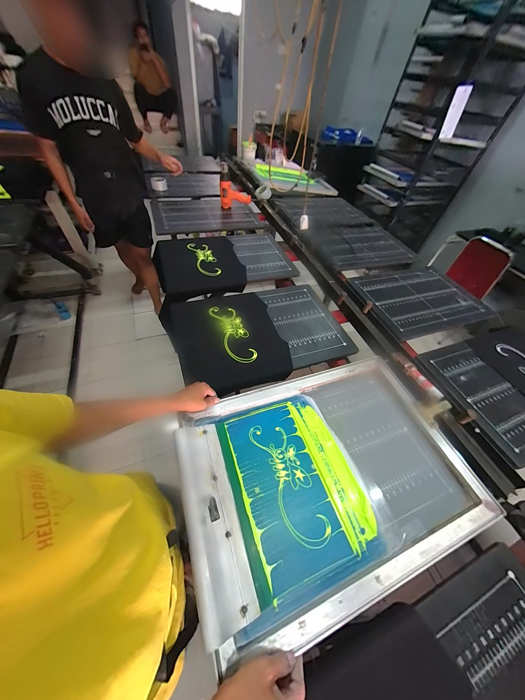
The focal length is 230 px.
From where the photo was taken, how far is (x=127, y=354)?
1.63 metres

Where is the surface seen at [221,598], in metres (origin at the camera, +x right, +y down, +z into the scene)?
(-0.067, 0.409, 0.374)

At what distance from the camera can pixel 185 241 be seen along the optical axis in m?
1.07

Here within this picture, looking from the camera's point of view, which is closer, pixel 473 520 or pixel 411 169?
pixel 473 520

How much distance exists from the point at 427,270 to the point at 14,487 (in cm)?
156.3

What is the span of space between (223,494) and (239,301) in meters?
0.64

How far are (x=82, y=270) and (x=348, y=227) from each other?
1.85 meters

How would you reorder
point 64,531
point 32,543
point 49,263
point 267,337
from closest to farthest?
point 32,543 < point 64,531 < point 267,337 < point 49,263

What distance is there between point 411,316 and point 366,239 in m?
0.61

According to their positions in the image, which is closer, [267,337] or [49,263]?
[267,337]

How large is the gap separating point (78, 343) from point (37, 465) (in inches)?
67.63

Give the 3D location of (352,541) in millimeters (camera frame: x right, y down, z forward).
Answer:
(188, 401, 475)

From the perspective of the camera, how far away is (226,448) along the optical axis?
55.7 cm

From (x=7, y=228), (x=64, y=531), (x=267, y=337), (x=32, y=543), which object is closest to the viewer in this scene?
(x=32, y=543)

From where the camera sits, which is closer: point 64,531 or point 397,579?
point 64,531

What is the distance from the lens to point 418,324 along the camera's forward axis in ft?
3.04

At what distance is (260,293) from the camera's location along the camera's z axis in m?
0.93

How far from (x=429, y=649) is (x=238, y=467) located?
0.44 m

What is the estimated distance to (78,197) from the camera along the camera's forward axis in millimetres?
1258

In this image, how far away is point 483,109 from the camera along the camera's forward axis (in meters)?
1.56

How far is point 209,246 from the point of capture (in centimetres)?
109.5

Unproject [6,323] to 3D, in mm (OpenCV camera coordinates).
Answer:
(-1530, -156, 1359)

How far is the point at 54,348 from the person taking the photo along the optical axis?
5.073ft
